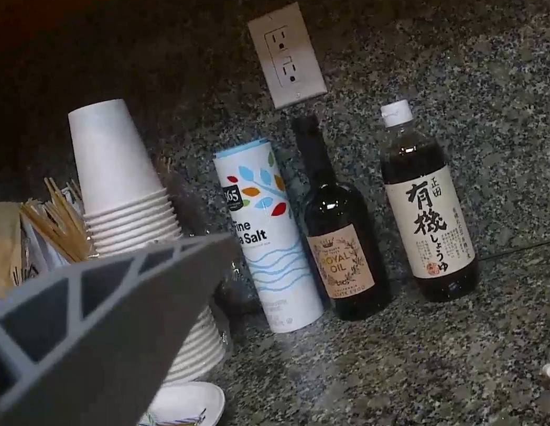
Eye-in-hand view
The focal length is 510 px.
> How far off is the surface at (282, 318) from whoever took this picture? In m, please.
About 0.593m.
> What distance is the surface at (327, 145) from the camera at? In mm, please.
Around 603mm.
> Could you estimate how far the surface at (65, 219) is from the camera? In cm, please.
Estimated at 60.3cm.
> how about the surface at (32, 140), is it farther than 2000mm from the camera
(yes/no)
no
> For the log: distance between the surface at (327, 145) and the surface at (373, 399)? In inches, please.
11.7in
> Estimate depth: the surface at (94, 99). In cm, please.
It's roughly 71.5cm from the lens.
